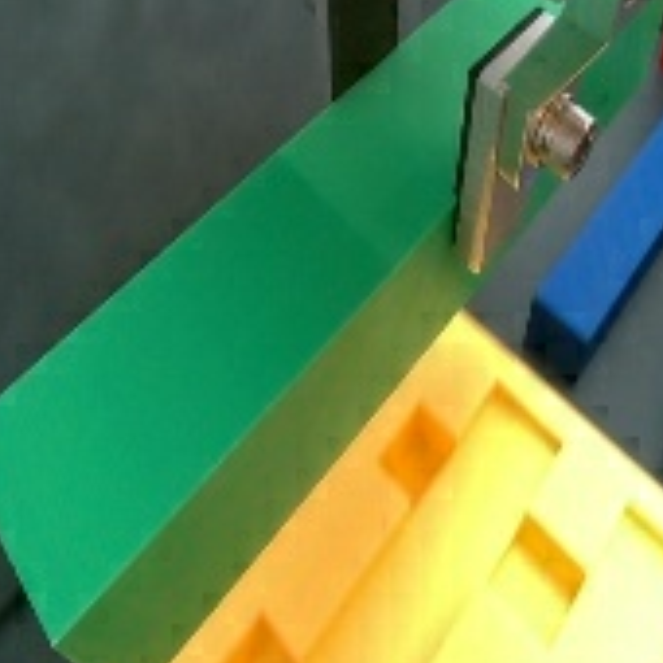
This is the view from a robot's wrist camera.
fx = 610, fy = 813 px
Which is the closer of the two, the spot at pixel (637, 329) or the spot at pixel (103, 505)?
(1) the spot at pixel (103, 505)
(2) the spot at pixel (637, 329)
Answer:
1
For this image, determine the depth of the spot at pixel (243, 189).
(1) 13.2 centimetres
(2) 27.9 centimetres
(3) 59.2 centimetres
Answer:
1
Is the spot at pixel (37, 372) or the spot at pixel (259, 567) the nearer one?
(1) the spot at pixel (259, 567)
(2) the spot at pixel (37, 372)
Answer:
2
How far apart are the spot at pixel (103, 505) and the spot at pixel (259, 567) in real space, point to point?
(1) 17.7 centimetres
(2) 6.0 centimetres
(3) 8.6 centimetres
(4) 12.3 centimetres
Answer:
1
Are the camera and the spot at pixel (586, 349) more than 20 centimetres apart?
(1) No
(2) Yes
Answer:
2
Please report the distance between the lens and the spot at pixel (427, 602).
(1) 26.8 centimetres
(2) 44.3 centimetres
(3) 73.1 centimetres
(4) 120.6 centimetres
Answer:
1
